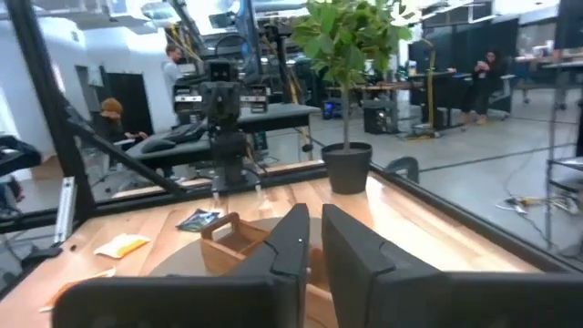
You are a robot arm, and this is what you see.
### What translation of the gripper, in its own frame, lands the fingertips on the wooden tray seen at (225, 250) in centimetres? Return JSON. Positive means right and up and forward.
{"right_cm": -9.8, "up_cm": -19.5, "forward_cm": 24.3}

